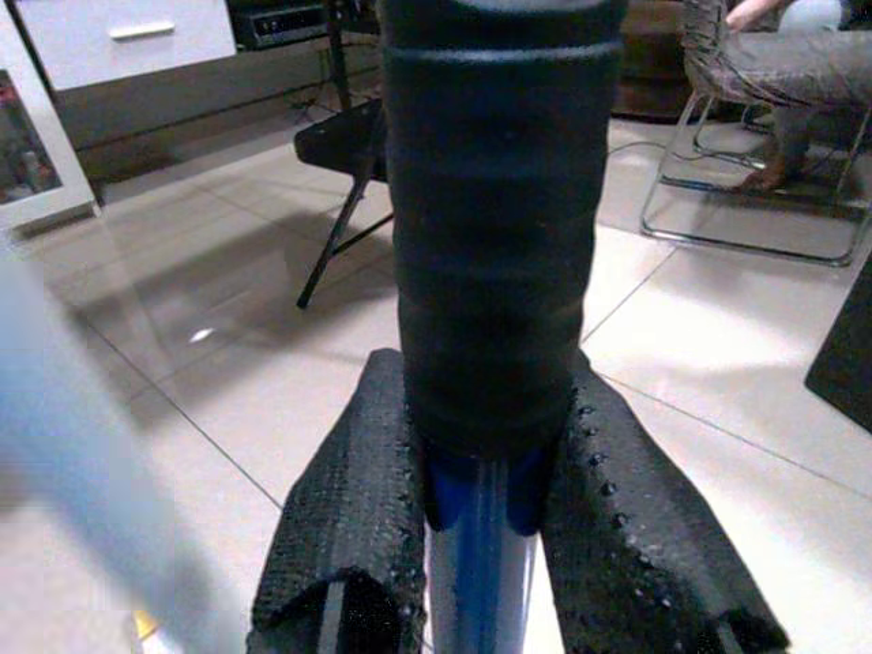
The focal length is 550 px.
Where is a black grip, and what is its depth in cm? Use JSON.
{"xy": [512, 180], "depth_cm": 5.4}
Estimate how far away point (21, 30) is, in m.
1.281
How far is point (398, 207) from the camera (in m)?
0.062
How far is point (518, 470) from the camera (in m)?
0.071
